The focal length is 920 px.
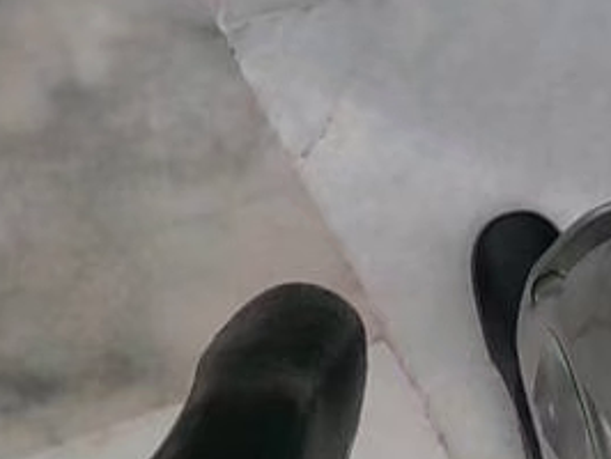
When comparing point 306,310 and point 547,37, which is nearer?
point 306,310

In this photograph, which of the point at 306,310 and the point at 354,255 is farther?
the point at 354,255

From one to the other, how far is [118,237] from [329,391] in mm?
539

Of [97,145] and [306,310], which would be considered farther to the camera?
[97,145]

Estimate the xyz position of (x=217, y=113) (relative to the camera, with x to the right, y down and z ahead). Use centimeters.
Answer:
(-5.4, -7.1, 60.2)

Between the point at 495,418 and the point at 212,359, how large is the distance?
20.30 inches

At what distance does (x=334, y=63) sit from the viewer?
0.590 meters

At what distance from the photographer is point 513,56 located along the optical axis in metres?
0.574

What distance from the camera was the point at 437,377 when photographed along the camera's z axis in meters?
0.581

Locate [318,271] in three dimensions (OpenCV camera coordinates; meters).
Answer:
(0.008, 0.028, 0.592)

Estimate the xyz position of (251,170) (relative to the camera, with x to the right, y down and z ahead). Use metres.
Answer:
(-0.034, -0.036, 0.599)

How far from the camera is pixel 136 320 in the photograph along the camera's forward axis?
2.000 feet

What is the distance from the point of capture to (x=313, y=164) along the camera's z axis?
0.593m

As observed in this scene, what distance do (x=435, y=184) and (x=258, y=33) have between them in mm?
144

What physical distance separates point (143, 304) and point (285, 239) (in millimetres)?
100

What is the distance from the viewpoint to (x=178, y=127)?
605mm

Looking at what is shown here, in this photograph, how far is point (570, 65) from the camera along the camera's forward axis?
569mm

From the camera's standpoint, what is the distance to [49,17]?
0.616m

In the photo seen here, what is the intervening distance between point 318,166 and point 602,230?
32.2 cm

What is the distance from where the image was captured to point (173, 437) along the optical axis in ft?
0.245

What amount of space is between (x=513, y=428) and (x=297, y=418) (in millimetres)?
530
